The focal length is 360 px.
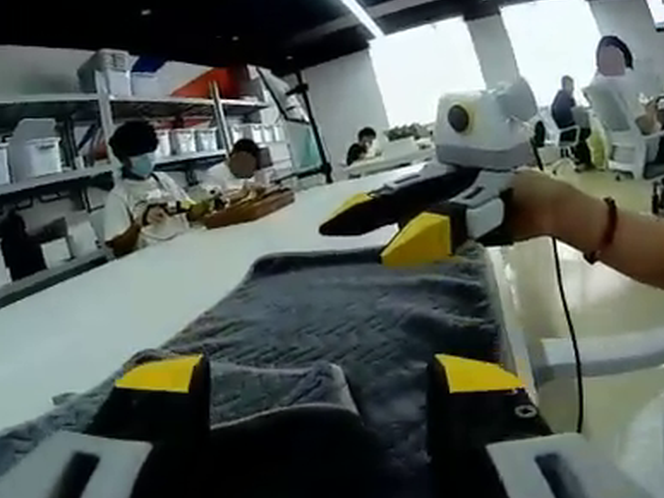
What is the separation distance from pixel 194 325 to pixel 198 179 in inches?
148.60

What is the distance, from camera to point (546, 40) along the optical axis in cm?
441.6

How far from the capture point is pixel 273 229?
995mm

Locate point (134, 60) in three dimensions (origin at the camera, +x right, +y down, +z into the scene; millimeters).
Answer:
(-2128, -1964, 3100)

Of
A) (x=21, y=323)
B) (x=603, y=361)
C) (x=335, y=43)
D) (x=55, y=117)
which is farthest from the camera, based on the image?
(x=335, y=43)

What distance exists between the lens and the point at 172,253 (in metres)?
1.006

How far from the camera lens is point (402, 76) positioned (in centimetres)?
539.2

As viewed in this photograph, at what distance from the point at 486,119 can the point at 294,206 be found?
1.154 meters

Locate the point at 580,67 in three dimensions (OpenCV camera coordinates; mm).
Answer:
(4134, -2755, 4341)

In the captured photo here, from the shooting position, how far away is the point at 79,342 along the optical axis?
408mm

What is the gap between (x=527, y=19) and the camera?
4417mm

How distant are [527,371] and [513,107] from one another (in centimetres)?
19.6

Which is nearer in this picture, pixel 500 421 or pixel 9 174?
pixel 500 421

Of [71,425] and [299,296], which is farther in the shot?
[299,296]

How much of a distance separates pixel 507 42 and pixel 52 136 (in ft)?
20.025

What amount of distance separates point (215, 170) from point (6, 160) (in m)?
1.513

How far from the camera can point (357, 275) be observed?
44.3 centimetres

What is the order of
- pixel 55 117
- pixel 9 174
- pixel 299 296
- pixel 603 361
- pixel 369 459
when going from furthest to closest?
pixel 55 117, pixel 9 174, pixel 299 296, pixel 603 361, pixel 369 459

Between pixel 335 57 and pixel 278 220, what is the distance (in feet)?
18.190

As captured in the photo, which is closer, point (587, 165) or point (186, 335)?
point (186, 335)

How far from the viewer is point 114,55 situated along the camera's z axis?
222.6 centimetres

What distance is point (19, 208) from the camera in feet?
6.440

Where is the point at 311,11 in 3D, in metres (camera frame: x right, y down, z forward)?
(-0.237, -2.996, 3.900)
